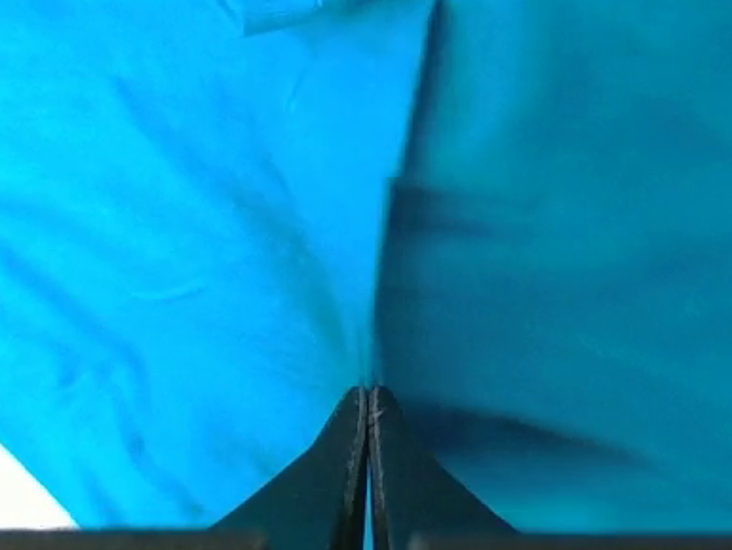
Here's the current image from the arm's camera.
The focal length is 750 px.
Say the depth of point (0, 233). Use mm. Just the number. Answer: 199
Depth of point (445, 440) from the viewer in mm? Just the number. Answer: 174
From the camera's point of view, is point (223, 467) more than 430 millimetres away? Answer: No
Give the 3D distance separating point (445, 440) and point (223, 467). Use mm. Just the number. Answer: 65
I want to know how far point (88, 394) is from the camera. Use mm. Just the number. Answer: 211
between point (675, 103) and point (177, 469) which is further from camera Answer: point (177, 469)
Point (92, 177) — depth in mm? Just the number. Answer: 188
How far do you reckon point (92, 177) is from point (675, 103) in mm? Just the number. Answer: 136
